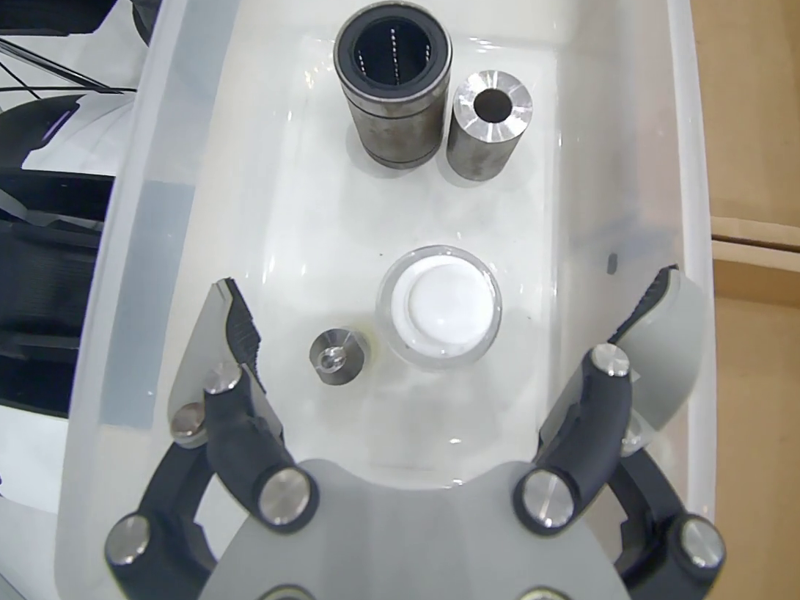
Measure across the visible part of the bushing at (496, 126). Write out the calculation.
True size ≈ 3.5 cm
Edge pixels: (451, 120), (524, 131)
Apparent size = √((524 - 451)² + (131 - 120)²) = 74 px
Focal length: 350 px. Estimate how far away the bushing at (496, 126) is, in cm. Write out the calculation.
Depth = focal length · true size / apparent size = 350 · 3.5 / 74 = 16.6 cm
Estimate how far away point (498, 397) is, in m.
0.20
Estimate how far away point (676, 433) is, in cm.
10.7
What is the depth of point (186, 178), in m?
0.14
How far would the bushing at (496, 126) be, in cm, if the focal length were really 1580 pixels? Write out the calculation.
Depth = focal length · true size / apparent size = 1580 · 3.5 / 74 = 74.7 cm
